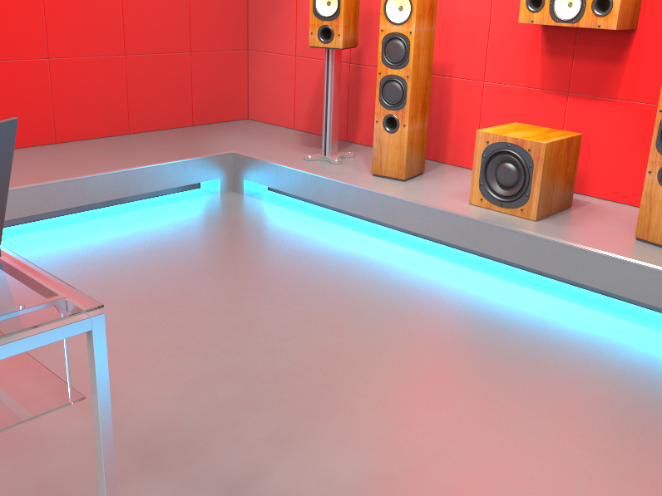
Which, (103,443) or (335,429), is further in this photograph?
(335,429)

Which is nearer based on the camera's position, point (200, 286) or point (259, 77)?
point (200, 286)

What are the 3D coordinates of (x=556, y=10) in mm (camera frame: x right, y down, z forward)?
(1054, -1110, 3417)

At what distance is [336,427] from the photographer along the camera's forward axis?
7.10 feet

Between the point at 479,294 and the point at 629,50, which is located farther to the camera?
the point at 629,50

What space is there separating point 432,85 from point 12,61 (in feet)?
7.79

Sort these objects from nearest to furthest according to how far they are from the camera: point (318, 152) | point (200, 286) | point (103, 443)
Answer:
point (103, 443)
point (200, 286)
point (318, 152)

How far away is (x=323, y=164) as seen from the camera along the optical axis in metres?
4.19

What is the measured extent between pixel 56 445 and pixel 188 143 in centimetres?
284

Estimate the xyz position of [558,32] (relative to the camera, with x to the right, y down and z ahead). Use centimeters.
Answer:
(114, -108, 367)

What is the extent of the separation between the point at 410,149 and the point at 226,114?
1923 mm

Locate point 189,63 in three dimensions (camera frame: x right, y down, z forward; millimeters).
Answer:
(-958, -1248, 4985)

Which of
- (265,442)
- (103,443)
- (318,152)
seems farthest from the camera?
(318,152)

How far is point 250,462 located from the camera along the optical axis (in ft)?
6.55

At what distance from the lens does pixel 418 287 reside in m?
3.19

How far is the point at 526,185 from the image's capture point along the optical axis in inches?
130

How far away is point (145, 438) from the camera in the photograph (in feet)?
6.83

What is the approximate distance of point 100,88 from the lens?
4.57 meters

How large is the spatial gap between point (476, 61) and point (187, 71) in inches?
79.7

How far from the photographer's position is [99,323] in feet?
4.19

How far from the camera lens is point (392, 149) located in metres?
3.88

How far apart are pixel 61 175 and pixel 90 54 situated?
1068 mm

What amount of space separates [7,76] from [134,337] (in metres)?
2.26
